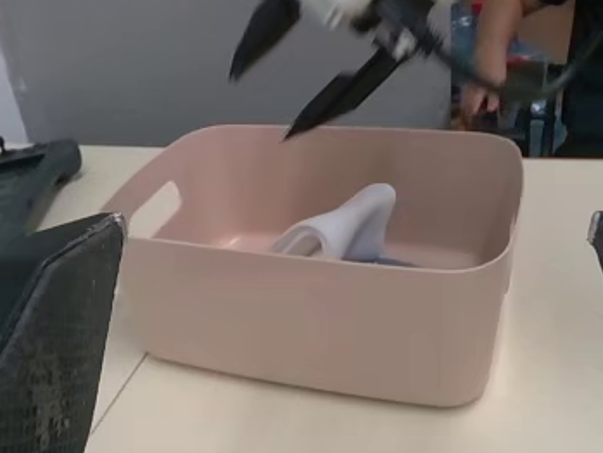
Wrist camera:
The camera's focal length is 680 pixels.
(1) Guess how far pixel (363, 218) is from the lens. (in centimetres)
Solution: ~41.4 centimetres
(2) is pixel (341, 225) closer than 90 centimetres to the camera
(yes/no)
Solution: Yes
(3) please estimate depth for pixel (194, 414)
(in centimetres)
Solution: ~38.9 centimetres
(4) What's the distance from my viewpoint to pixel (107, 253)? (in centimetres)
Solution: ~9.4 centimetres
